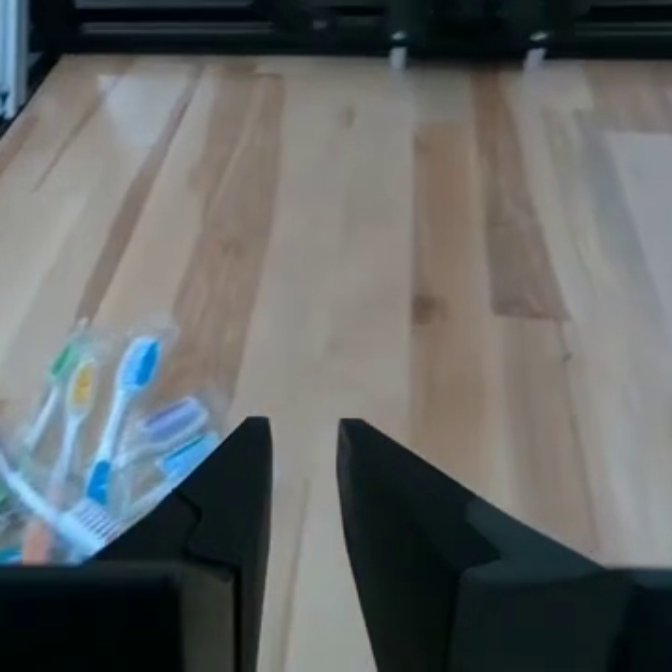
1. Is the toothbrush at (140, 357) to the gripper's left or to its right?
Left
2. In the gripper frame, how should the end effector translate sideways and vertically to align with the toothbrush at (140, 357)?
Left: 6.2 cm, then down: 5.5 cm
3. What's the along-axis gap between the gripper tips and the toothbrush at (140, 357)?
17.3 cm
